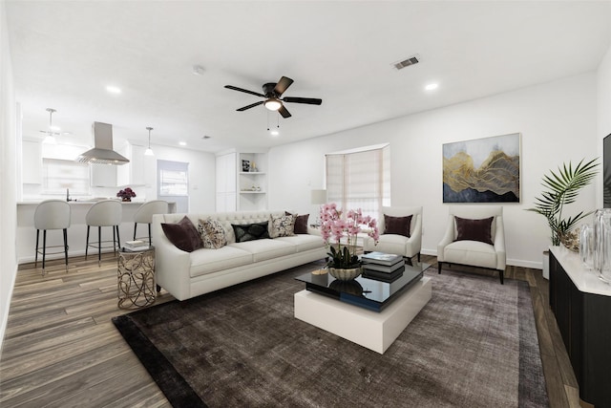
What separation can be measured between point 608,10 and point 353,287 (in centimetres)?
322

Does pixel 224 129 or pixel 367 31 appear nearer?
pixel 367 31

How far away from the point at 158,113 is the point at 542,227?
257 inches

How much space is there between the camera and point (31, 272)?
11.6ft

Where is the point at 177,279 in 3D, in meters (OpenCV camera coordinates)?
(-1.23, 0.72, 2.40)

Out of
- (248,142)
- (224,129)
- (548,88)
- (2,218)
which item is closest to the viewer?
(2,218)

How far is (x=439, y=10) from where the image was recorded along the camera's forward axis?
215cm

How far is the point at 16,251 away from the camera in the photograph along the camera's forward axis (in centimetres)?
373

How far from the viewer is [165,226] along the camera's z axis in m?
2.65

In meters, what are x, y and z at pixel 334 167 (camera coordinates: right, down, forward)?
(0.74, -0.92, 6.34)

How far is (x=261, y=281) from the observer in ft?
10.4

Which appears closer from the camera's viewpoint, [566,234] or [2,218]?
[2,218]

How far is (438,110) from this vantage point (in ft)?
14.6

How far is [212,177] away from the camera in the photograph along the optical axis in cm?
838

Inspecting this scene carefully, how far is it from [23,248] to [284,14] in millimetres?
5250

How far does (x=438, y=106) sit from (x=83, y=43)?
4.95 m

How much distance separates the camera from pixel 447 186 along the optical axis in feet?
14.2

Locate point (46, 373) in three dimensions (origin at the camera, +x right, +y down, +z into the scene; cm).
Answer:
(-159, 104, 153)

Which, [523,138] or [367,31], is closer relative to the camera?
[367,31]

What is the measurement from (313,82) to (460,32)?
176 centimetres

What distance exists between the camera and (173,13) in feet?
7.15

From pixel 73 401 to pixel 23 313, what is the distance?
168 centimetres

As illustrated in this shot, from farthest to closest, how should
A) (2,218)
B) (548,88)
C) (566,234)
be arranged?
(548,88)
(566,234)
(2,218)
